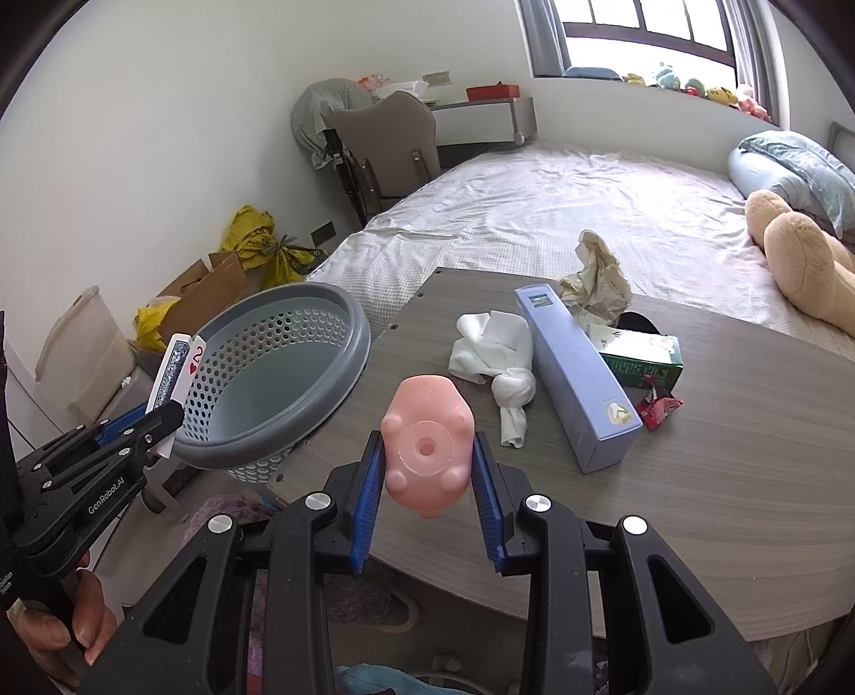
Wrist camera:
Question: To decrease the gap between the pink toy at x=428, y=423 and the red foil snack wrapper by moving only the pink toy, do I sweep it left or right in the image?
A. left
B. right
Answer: B

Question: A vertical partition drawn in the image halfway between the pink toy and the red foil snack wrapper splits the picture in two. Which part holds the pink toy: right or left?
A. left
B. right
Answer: A

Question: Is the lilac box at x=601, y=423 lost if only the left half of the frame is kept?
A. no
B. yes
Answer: B

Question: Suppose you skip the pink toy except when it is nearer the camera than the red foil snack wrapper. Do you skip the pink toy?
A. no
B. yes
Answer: A

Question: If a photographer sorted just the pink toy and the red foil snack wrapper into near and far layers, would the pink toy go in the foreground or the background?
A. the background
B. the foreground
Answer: B

